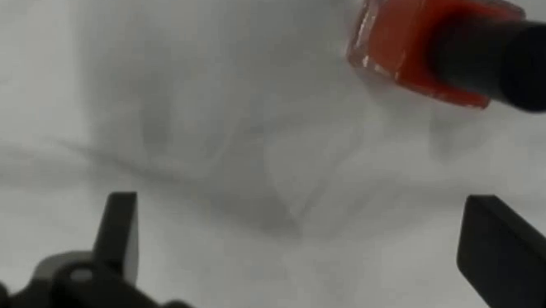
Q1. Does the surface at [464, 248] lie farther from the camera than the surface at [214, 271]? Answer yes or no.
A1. No

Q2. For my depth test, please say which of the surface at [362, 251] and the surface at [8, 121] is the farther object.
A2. The surface at [362, 251]

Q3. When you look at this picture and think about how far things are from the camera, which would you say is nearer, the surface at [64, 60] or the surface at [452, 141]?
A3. The surface at [64, 60]

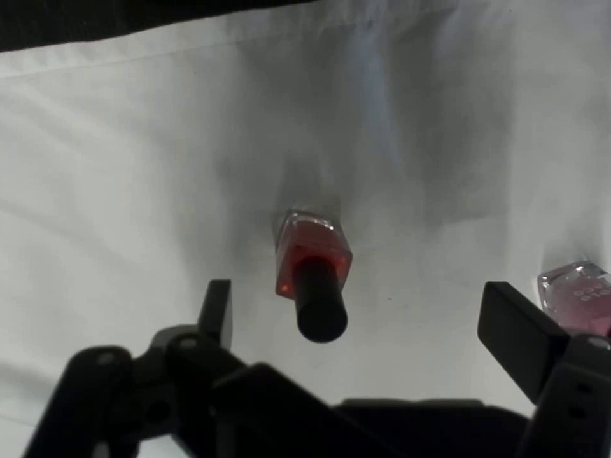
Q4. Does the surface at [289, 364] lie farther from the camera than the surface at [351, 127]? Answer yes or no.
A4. Yes

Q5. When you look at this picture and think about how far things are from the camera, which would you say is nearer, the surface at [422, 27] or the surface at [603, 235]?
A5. The surface at [422, 27]

